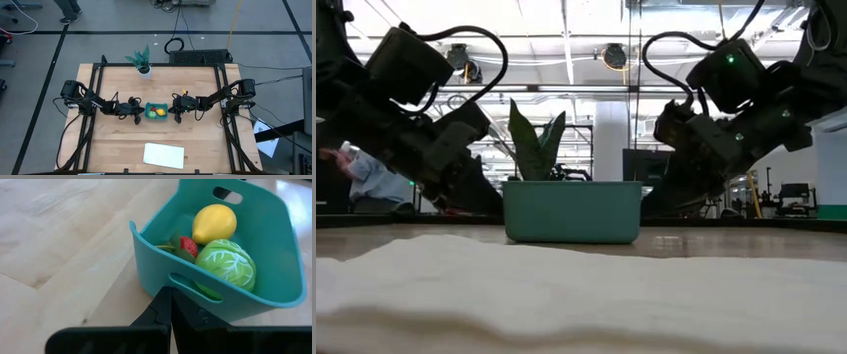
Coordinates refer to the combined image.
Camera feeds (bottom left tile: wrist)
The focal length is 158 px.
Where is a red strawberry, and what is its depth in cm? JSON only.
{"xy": [189, 246], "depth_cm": 13.6}
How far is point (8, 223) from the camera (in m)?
0.16
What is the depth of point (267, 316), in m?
0.14
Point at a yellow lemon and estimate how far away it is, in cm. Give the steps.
Pixel: (215, 222)
Endpoints: (192, 228), (236, 218)
Apparent size = √((236 − 192)² + (228 − 218)²) = 45 px
Physical size ≈ 4.4 cm
Distance from the camera = focal length × physical size ÷ apparent size = 158 × 4.4 ÷ 45 = 15.4 cm
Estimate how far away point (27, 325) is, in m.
0.10
